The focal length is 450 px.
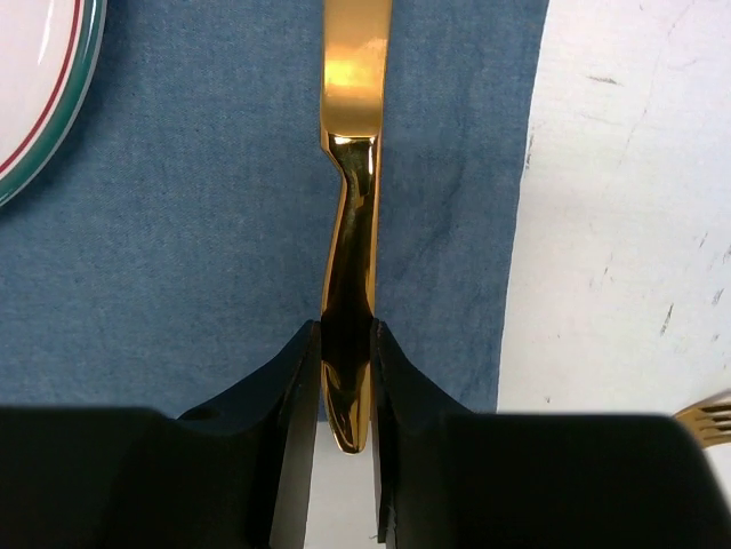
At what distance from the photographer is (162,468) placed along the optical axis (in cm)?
3.5

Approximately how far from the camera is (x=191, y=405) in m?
0.192

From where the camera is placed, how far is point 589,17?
0.162m

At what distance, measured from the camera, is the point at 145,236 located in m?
0.169

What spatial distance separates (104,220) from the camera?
0.165 metres

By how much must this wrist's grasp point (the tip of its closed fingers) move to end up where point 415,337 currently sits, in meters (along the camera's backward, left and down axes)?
(-0.044, -0.028, 0.008)

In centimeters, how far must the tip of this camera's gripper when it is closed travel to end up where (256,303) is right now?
5.0

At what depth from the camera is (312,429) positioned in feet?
0.336

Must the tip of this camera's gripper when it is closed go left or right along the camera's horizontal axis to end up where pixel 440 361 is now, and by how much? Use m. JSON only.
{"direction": "right", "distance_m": 0.039}

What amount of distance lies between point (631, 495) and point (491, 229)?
15.9 centimetres

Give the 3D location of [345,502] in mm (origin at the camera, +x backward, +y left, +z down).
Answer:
(-217, 10, 108)

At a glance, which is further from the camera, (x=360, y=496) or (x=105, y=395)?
(x=360, y=496)

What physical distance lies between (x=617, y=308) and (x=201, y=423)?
0.628ft

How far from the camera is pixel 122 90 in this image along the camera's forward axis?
15.4 cm

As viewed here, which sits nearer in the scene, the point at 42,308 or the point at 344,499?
the point at 42,308

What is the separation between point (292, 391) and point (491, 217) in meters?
0.123

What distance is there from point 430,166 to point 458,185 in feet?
0.045

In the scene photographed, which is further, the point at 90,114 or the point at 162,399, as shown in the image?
the point at 162,399

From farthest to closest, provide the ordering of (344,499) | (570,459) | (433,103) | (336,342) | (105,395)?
(344,499), (105,395), (433,103), (336,342), (570,459)

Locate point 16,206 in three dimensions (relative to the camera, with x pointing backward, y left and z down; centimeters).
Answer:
(-16.1, 12.7, -2.7)

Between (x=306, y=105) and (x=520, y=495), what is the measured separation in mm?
155

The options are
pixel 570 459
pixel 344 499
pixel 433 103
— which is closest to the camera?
pixel 570 459

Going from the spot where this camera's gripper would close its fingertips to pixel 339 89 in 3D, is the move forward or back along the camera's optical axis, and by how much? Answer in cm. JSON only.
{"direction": "back", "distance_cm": 2.4}

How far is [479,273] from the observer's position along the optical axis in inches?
7.36

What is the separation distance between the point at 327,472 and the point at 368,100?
0.165m

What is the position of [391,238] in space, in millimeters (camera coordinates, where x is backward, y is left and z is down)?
(-179, -10, -17)

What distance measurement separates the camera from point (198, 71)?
154 millimetres
